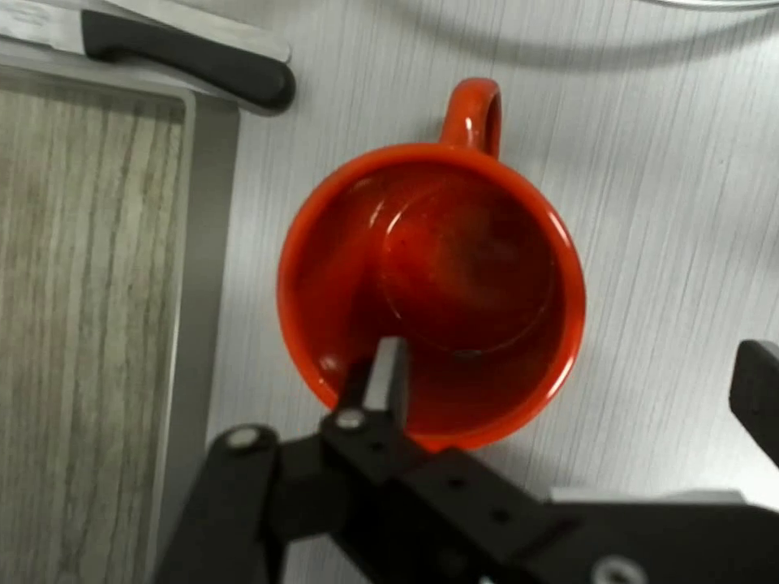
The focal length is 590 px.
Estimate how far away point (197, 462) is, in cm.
28.8
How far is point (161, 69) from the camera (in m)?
0.26
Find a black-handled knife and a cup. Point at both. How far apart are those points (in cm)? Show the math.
Black-handled knife: pixel (187, 61), depth: about 25.1 cm
Cup: pixel (438, 268), depth: about 23.3 cm
Gap in the image plane: about 13.8 cm
Depth gap = 25.1 - 23.3 = 1.8 cm
Distance = sqrt(gap in the image plane^2 + depth gap^2) = sqrt(13.8^2 + 1.8^2) = 13.9 cm
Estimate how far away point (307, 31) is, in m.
0.25
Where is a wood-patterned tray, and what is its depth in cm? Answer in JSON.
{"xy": [208, 244], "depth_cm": 26.1}
